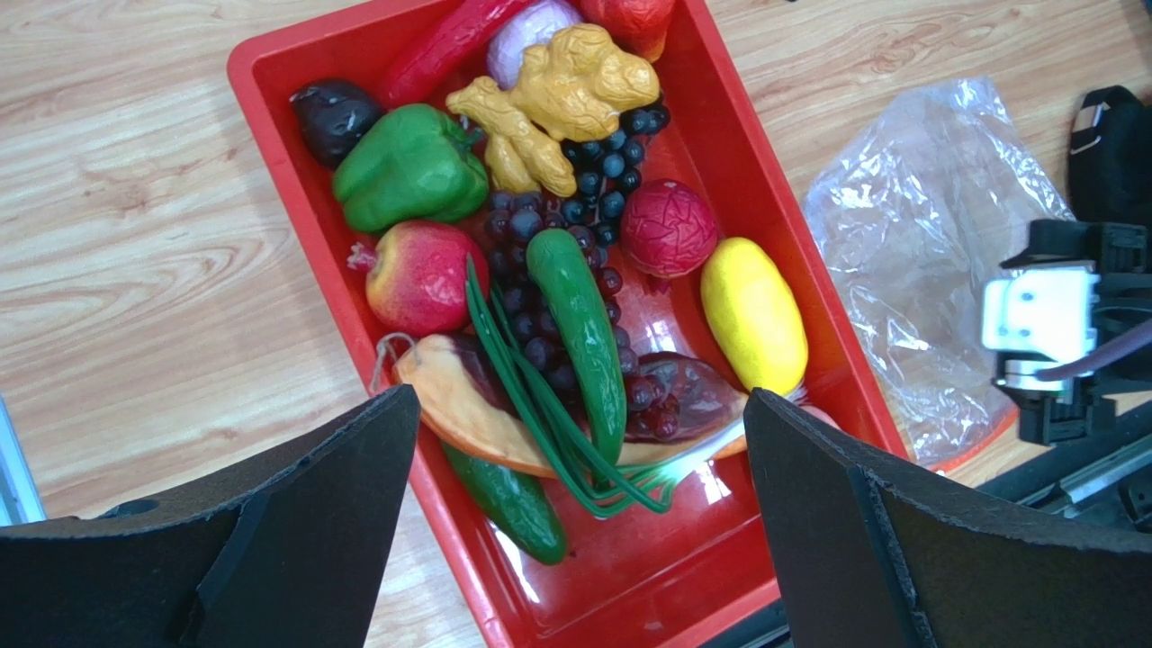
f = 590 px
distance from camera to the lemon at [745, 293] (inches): 15
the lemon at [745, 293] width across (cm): 6
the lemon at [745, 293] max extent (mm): 114
